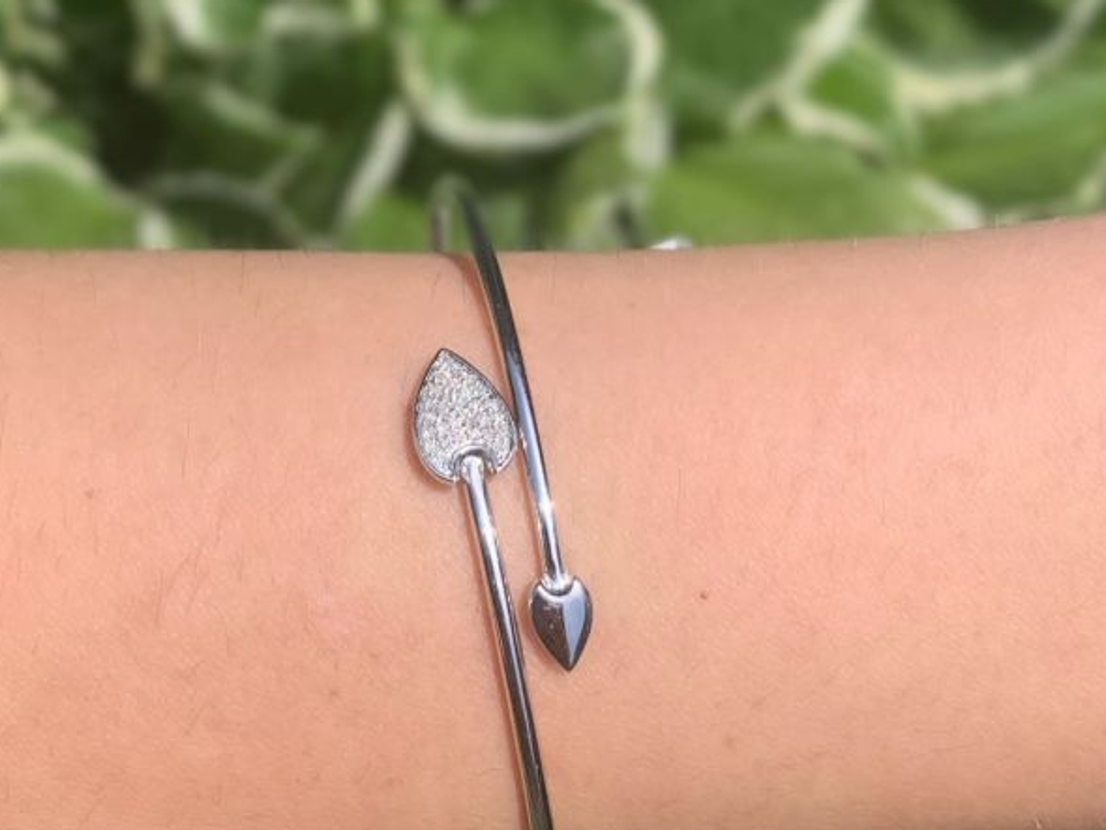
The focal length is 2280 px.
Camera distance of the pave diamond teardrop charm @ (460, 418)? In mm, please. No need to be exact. 183 mm
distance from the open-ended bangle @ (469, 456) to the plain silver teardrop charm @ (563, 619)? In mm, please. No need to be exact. 15 mm
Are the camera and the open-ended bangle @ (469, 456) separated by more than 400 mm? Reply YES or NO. NO
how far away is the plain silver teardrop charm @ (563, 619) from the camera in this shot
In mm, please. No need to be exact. 180 mm
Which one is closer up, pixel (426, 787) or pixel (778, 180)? pixel (426, 787)
